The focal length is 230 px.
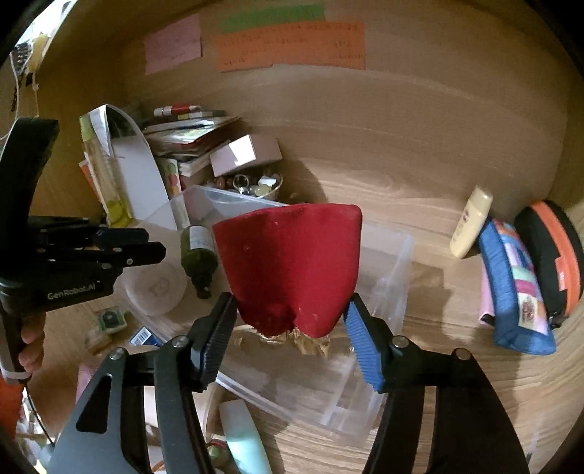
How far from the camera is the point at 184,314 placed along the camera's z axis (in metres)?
0.21

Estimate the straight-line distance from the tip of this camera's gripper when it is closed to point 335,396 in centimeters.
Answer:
9.6

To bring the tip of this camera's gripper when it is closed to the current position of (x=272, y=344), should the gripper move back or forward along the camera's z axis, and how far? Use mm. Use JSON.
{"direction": "forward", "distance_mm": 56}

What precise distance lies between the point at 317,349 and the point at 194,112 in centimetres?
33.1

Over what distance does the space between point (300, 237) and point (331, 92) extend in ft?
0.75

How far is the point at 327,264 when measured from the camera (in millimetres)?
105

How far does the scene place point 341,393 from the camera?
5.86 inches

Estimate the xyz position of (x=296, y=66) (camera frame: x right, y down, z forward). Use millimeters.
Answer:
(10, -225, 222)

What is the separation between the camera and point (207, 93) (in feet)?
0.93

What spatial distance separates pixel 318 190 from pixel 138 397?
323mm

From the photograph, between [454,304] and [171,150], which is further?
[171,150]

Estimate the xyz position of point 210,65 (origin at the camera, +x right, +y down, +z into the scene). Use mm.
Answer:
(-118, -270, 248)

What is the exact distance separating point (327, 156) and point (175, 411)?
12.20 inches

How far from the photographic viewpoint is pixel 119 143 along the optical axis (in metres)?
0.25

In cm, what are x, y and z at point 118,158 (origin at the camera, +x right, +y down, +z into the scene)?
(-28.0, -13.8, 27.2)

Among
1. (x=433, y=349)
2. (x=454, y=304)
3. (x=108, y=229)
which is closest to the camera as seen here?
(x=108, y=229)

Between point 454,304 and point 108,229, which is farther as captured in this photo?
point 454,304

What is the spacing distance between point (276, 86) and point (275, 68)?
0.03 meters

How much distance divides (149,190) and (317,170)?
0.822ft

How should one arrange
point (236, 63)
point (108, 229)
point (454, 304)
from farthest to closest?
point (236, 63) > point (454, 304) > point (108, 229)

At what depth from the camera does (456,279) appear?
0.23 m

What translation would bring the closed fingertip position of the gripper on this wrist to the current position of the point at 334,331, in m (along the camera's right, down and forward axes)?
(0.041, 0.045, 0.063)

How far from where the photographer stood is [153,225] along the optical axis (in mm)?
220

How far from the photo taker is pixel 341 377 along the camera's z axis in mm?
159

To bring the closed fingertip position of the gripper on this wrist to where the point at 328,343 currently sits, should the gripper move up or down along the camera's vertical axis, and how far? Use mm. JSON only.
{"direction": "down", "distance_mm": 51}

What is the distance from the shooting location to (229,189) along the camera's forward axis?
283mm

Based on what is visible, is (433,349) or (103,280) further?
(433,349)
